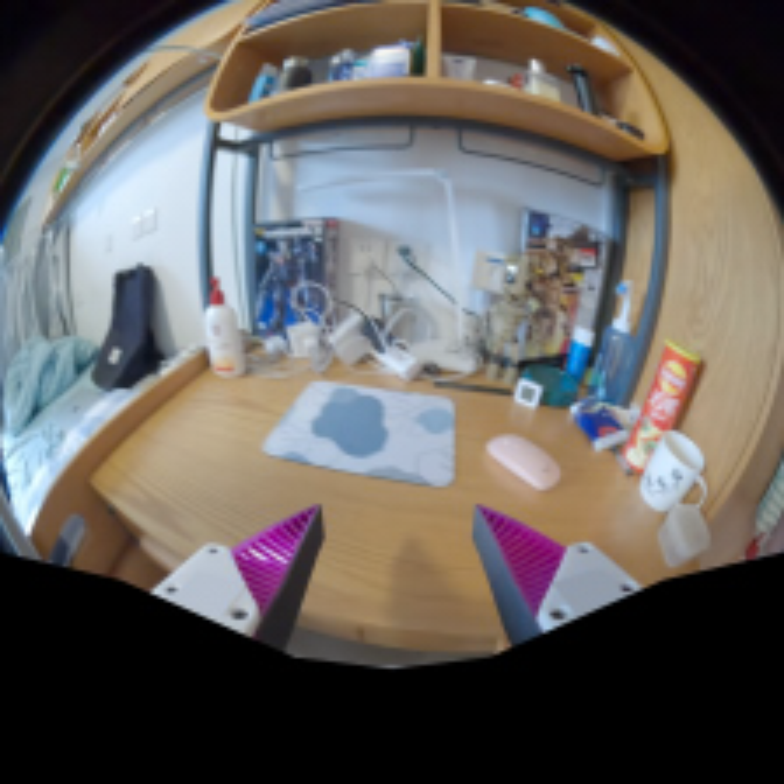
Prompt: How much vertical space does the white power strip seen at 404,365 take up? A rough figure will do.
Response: Its top is 0.04 m up.

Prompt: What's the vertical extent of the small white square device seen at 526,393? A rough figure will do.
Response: I'd say 0.04 m.

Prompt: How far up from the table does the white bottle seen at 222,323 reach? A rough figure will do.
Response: It stands 0.19 m high.

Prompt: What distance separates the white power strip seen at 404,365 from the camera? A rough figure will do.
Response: Approximately 0.57 m.

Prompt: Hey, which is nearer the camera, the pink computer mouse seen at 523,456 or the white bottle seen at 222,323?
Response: The nearer one is the pink computer mouse.

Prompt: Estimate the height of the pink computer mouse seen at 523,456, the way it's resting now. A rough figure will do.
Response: It's 0.02 m tall.

